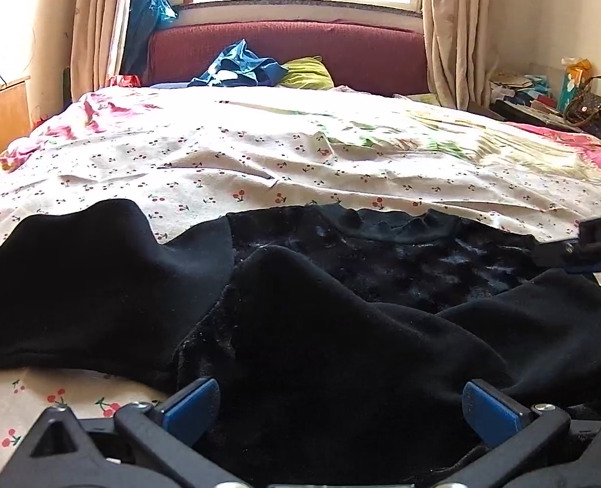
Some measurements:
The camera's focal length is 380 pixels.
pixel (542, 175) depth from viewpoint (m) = 0.61
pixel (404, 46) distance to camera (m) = 1.83
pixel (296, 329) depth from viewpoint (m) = 0.20
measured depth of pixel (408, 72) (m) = 1.88
